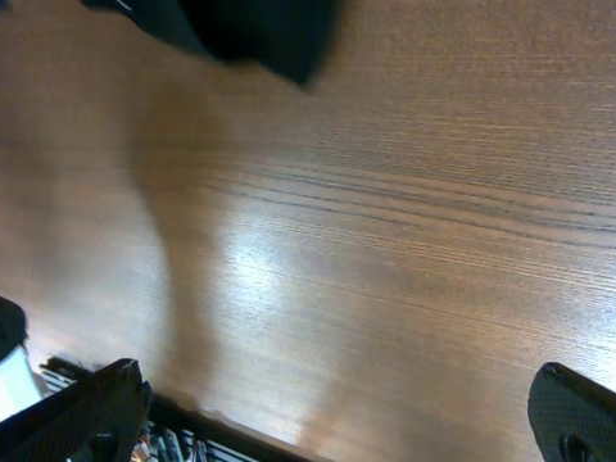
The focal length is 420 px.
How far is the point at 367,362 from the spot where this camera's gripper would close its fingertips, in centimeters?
28.9

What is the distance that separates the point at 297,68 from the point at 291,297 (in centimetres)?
19.5

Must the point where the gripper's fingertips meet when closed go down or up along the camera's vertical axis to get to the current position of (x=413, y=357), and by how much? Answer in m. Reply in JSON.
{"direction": "down", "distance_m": 0.070}

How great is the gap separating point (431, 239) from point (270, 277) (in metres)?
0.158

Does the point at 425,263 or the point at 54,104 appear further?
the point at 54,104

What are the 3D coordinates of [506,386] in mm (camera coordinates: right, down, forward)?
(153, 120, 309)

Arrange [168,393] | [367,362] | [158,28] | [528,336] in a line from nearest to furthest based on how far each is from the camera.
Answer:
[528,336], [158,28], [367,362], [168,393]

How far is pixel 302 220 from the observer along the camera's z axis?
339 millimetres

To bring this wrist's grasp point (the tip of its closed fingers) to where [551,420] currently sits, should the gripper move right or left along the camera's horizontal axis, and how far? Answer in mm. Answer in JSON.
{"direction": "right", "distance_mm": 45}

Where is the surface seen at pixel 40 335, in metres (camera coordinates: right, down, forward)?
(-0.417, 0.164, 0.679)

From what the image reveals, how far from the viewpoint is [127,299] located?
0.514 metres

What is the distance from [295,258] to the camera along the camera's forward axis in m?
0.359

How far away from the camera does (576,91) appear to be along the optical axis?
0.704 ft

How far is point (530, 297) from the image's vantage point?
271 mm

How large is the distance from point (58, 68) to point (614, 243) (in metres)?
0.480

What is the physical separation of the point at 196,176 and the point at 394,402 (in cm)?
26.9

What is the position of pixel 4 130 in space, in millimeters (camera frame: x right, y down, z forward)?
(-343, -114, 493)

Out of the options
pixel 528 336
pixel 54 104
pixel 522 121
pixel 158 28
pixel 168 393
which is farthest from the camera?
pixel 168 393

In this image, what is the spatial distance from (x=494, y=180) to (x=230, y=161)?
8.18 inches

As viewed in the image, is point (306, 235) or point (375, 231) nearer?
point (375, 231)

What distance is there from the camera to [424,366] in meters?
0.338

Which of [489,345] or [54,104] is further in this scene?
[54,104]

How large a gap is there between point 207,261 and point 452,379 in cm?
24.9

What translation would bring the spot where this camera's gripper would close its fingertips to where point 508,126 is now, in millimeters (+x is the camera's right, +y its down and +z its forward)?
(113, -97, 143)

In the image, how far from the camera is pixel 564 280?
0.257 metres

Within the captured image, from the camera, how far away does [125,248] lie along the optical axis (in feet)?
1.553

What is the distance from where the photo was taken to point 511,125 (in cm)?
23.7
